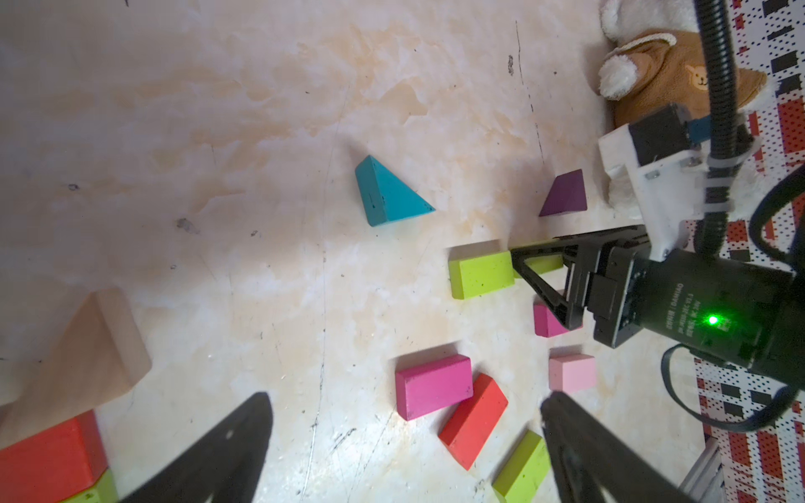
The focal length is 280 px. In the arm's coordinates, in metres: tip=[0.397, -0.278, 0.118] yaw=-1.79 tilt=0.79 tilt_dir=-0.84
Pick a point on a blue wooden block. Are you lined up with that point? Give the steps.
Blue wooden block: at (392, 203)
Spot straight below the gripper: (326, 353)
Error right in the picture ~ 0.029 m
Error up in the picture ~ 0.089 m
Picture right, in the arm's axes = (cos(yaw), sin(yaw)) = (cos(-1.79), sin(-1.79)) = (-0.217, -0.976)
Picture up, in the arm's axes = (-sin(yaw), cos(yaw)) = (0.976, -0.217)
Move = error right * picture right + error up * picture up = 0.029 * (-0.217, -0.976) + 0.089 * (0.976, -0.217) = (0.081, -0.048) m
New position = tip + move = (0.397, -0.278) + (0.081, -0.048) = (0.478, -0.326) m
Length of the move = sqrt(0.081**2 + (-0.048)**2) = 0.094 m
Lined up (within 0.02 m)? 0.094 >= 0.02, so no
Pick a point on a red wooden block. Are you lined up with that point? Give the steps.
Red wooden block: at (465, 434)
Spot straight below the gripper: (326, 353)
Error right in the picture ~ 0.105 m
Error up in the picture ~ -0.064 m
Picture right, in the arm's axes = (cos(yaw), sin(yaw)) = (cos(-1.79), sin(-1.79)) = (-0.217, -0.976)
Picture up, in the arm's axes = (-sin(yaw), cos(yaw)) = (0.976, -0.217)
Move = error right * picture right + error up * picture up = 0.105 * (-0.217, -0.976) + (-0.064) * (0.976, -0.217) = (-0.085, -0.089) m
New position = tip + move = (0.397, -0.278) + (-0.085, -0.089) = (0.312, -0.367) m
Length of the move = sqrt((-0.085)**2 + (-0.089)**2) = 0.123 m
Lined up (within 0.02 m)? 0.123 >= 0.02, so no
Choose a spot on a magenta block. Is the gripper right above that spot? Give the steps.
Magenta block: at (434, 385)
Spot straight below the gripper: (326, 353)
Error right in the picture ~ 0.074 m
Error up in the picture ~ -0.025 m
Picture right, in the arm's axes = (cos(yaw), sin(yaw)) = (cos(-1.79), sin(-1.79)) = (-0.217, -0.976)
Picture up, in the arm's axes = (-sin(yaw), cos(yaw)) = (0.976, -0.217)
Move = error right * picture right + error up * picture up = 0.074 * (-0.217, -0.976) + (-0.025) * (0.976, -0.217) = (-0.040, -0.067) m
New position = tip + move = (0.397, -0.278) + (-0.040, -0.067) = (0.357, -0.345) m
Length of the move = sqrt((-0.040)**2 + (-0.067)**2) = 0.078 m
Lined up (within 0.02 m)? 0.078 >= 0.02, so no
